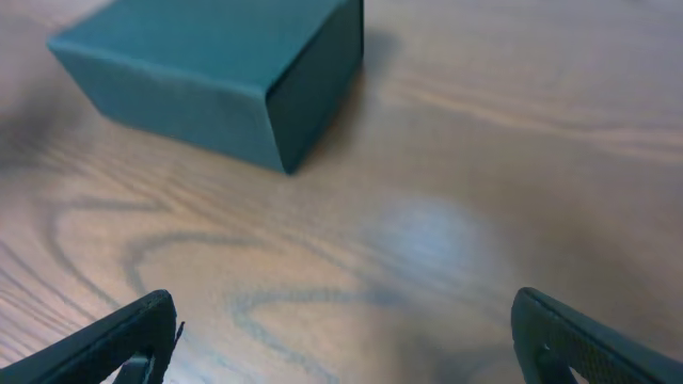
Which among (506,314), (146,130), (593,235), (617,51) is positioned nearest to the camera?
(506,314)

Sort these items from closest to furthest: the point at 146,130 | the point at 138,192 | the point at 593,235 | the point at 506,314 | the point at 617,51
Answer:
the point at 506,314 < the point at 593,235 < the point at 138,192 < the point at 146,130 < the point at 617,51

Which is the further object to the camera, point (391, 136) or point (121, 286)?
point (391, 136)

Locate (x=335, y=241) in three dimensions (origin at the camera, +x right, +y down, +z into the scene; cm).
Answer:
(-0.2, 3.7, 25.1)

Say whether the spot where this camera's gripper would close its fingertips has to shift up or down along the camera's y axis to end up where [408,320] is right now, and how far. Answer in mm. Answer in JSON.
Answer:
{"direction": "down", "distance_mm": 47}

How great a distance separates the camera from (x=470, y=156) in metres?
0.287

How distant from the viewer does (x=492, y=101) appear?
1.057 feet

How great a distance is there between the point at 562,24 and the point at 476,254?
316 mm

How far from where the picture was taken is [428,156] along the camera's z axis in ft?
0.954

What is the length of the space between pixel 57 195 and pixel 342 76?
271 mm

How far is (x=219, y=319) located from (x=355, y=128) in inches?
7.53

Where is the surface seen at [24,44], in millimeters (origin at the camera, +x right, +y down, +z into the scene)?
(-404, -188, 442)

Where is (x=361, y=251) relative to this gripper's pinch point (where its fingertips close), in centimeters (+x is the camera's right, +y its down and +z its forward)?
(1.6, 0.8, 15.1)

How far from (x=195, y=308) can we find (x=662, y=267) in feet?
1.011

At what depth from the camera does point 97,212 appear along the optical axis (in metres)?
0.281

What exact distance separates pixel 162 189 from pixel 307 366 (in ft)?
0.614

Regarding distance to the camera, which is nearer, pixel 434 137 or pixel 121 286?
pixel 121 286

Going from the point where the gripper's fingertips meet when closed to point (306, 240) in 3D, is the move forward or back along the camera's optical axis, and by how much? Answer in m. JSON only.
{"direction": "forward", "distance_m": 0.159}

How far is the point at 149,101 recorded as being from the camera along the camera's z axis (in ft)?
0.893

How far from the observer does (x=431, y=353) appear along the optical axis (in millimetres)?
205

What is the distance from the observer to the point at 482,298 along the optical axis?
0.221 meters

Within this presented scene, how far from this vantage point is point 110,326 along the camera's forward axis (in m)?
0.072

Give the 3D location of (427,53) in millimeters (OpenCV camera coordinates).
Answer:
(96, -147, 371)

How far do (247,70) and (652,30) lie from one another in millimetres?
431

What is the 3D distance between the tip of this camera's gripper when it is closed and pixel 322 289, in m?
0.141

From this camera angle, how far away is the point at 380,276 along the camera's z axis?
0.234 metres
